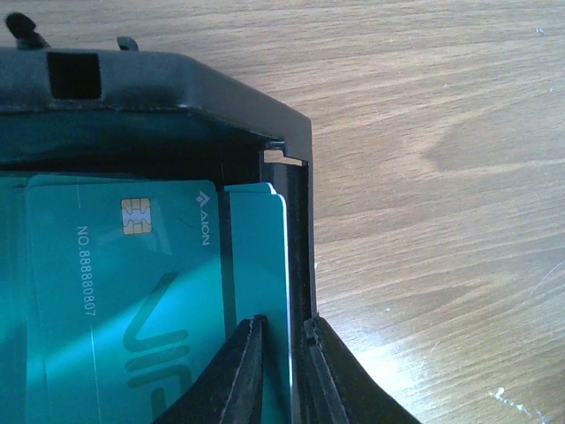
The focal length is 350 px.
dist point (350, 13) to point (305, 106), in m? approximately 0.045 metres
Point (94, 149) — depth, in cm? approximately 7.3 centimetres
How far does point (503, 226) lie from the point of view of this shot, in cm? approximately 17.5 centimetres
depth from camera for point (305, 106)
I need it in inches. approximately 5.6 inches
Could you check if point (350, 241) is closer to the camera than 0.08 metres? nope
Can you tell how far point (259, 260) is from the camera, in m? approximately 0.088 metres
